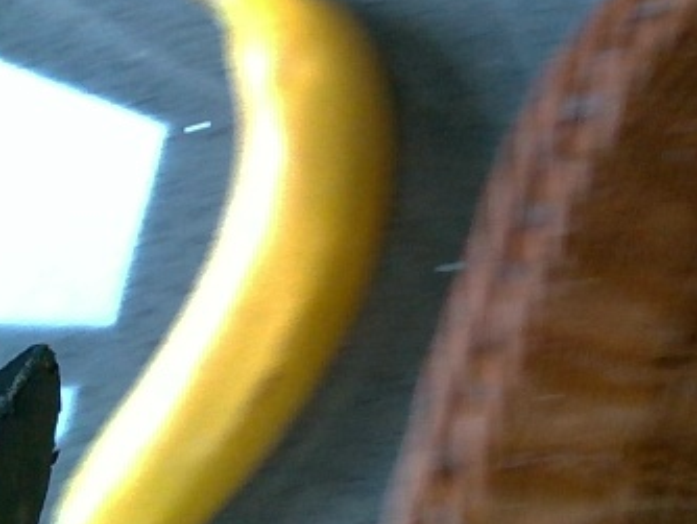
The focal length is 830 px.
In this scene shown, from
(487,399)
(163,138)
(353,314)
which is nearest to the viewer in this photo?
(487,399)

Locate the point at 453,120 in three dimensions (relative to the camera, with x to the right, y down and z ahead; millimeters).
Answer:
(31, -42, 241)

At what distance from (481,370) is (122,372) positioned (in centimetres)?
15.3

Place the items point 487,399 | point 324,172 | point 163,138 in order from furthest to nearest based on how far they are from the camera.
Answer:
point 163,138, point 324,172, point 487,399

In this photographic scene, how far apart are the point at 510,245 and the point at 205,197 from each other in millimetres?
132

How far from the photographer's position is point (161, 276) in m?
0.28

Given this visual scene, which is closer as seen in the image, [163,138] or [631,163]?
[631,163]

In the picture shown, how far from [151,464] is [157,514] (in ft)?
0.04

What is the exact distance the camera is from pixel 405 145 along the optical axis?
24.6 centimetres

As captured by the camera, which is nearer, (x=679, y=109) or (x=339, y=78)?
(x=679, y=109)

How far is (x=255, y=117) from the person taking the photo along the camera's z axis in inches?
8.72

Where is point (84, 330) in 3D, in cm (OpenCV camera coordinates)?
(-9.1, 2.3, 28.9)

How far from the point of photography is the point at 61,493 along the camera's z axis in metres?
0.28

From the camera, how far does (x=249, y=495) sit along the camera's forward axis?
0.838 feet

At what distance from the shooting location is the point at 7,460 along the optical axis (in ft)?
0.28

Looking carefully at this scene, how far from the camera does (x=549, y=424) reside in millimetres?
176

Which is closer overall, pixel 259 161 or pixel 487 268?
pixel 487 268

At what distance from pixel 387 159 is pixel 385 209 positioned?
0.02 m

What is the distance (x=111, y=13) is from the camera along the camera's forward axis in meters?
0.30

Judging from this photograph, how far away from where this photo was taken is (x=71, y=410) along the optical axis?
28.7 cm

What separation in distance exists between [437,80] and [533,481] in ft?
0.40

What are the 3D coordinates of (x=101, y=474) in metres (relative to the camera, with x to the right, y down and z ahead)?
(-0.065, 0.055, 0.222)

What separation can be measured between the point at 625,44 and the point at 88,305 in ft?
0.65
